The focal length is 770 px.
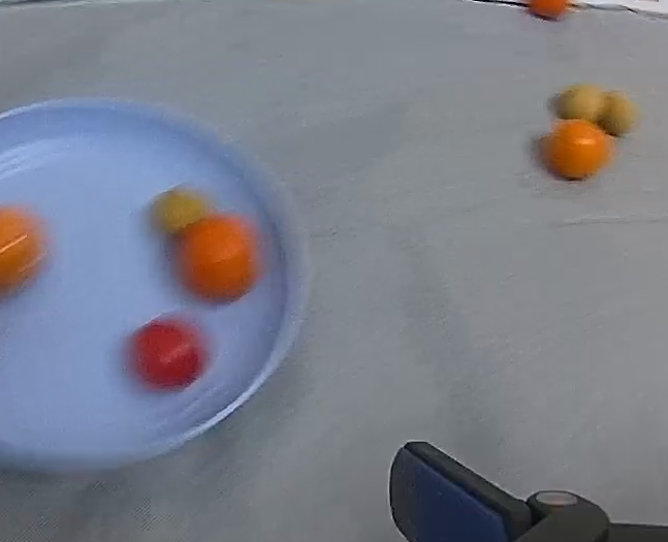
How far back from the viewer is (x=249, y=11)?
479mm

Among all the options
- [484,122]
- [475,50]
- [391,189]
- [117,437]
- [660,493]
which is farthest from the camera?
[475,50]

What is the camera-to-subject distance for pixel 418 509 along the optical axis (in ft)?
0.442

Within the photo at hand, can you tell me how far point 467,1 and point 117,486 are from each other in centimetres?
41.5

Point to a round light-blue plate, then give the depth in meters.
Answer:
(81,152), 0.372 meters

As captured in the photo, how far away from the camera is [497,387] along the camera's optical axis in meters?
0.351

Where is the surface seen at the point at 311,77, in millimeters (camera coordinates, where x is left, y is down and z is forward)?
(11, -115, 453)

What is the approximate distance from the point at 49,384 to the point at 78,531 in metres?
0.066

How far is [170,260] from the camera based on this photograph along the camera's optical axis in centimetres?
35.1

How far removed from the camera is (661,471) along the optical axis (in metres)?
0.341

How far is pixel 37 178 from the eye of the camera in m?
0.360

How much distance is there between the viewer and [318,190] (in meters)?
0.402

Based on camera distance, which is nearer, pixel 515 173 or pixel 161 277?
pixel 161 277

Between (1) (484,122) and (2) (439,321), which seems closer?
(2) (439,321)

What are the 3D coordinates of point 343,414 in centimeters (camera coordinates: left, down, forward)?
(-0.5, 6.1, 32.7)

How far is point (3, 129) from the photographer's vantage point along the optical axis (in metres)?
0.357

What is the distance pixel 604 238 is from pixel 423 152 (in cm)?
11.6

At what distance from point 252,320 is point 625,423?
0.189 metres
